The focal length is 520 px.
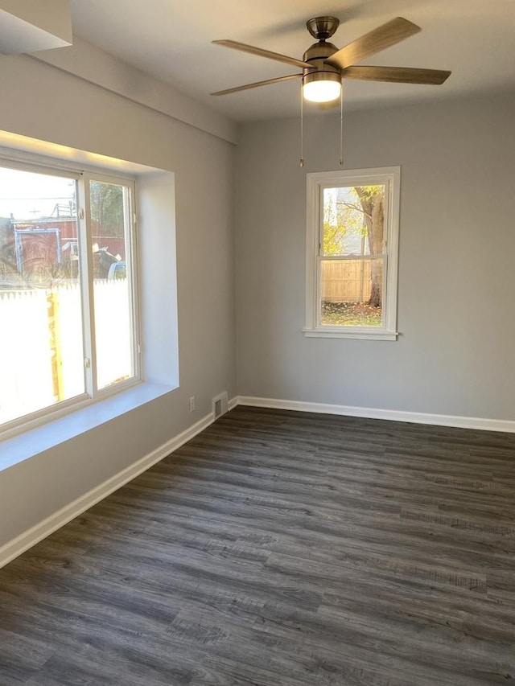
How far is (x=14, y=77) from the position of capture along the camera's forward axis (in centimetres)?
255

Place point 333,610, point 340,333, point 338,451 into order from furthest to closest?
point 340,333
point 338,451
point 333,610

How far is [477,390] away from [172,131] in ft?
10.7

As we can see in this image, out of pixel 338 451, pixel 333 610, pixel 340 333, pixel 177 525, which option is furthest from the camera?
pixel 340 333

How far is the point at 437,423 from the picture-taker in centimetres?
463

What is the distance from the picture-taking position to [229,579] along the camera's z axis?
8.17 feet

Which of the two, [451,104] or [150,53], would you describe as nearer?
[150,53]

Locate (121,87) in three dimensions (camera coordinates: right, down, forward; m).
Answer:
(-0.85, -1.60, 3.26)

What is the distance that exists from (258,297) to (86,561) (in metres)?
3.04

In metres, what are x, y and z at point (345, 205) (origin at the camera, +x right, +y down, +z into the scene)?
(0.80, -1.25, 4.73)

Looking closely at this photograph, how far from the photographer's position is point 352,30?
2.88 m

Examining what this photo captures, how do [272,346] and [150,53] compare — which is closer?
[150,53]

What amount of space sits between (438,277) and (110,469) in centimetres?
306

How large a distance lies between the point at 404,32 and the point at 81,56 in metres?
1.77

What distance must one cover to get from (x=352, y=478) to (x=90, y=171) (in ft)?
8.94

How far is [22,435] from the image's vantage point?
3018mm

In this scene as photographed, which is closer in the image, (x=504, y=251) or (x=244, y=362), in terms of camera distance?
(x=504, y=251)

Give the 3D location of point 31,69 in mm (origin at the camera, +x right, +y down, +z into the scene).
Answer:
(-1144, -1386, 2645)

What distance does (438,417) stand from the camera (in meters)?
4.63

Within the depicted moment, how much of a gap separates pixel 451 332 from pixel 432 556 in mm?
2313

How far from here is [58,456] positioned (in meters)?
2.95

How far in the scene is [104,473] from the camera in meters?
3.35

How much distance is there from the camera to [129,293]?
407 cm
